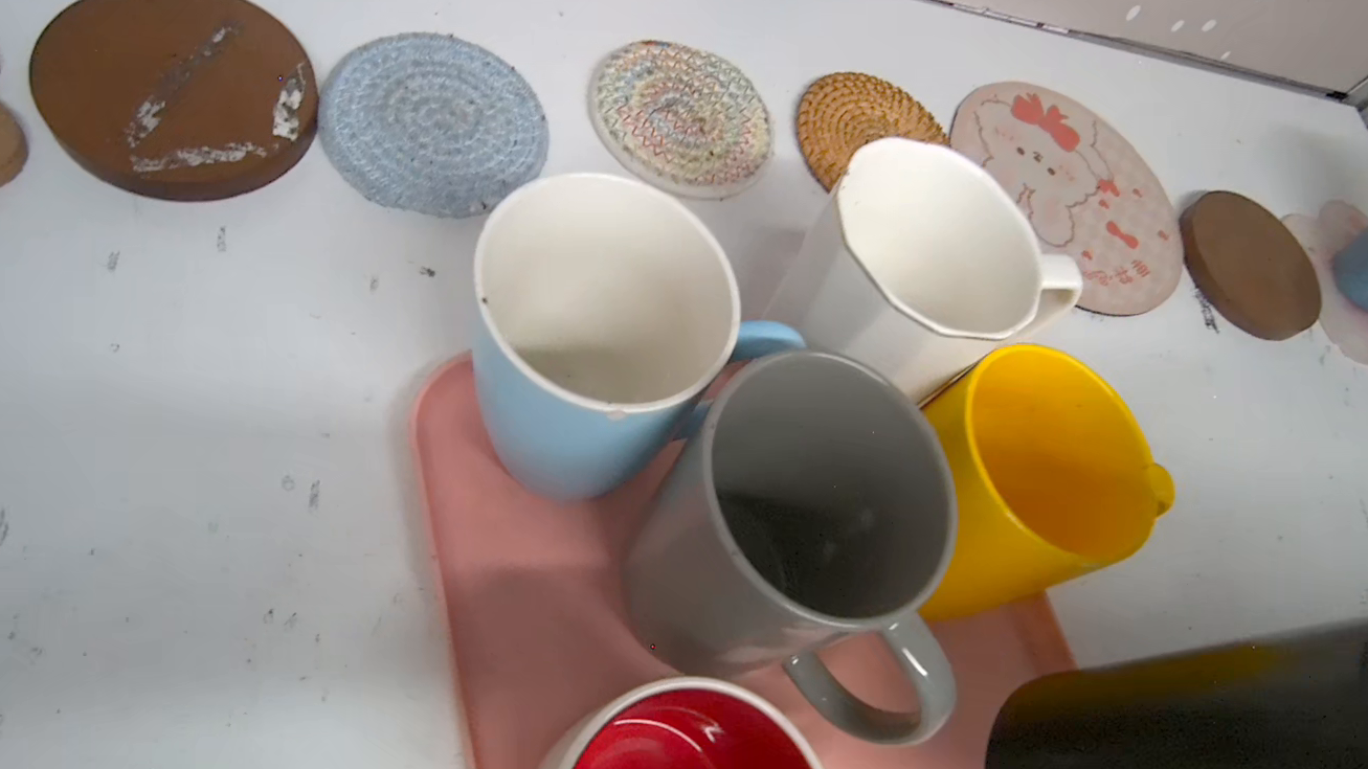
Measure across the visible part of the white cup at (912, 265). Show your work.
True size: about 8.4 cm
Endpoints: (822, 213), (1032, 334)
Size in pixels = sqrt((1032 - 822)^2 + (334 - 213)^2) = 242 px
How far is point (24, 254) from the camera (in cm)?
27.8
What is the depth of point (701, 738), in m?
0.262
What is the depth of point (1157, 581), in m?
0.375
